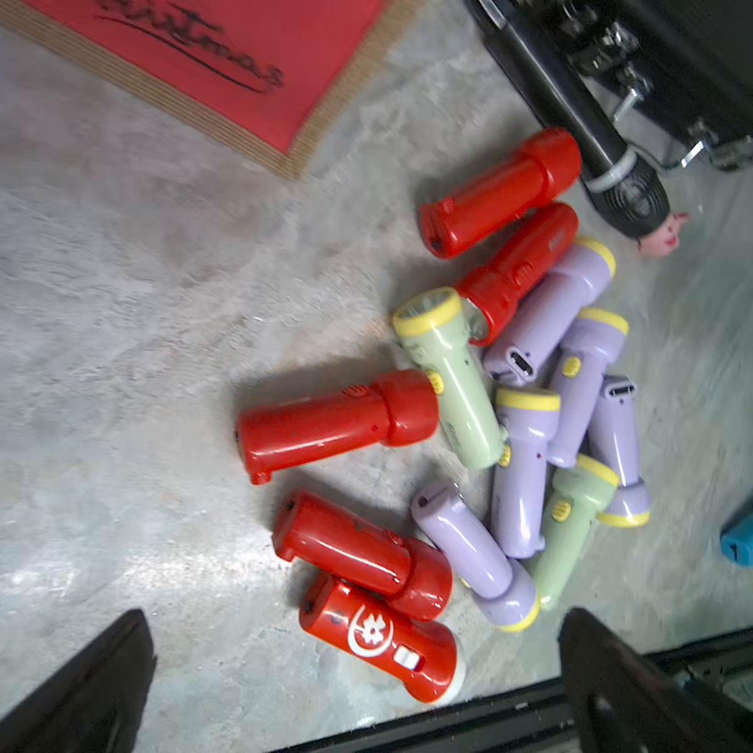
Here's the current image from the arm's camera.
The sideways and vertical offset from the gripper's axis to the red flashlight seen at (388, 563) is 0.023 m right and 0.134 m down.
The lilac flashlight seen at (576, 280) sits 0.330 m from the camera.
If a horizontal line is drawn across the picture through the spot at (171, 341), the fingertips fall below it.
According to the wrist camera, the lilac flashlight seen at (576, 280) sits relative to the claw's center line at 0.007 m up.
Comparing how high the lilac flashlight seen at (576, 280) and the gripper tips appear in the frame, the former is higher.
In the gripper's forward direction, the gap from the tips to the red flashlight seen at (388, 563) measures 0.134 m.
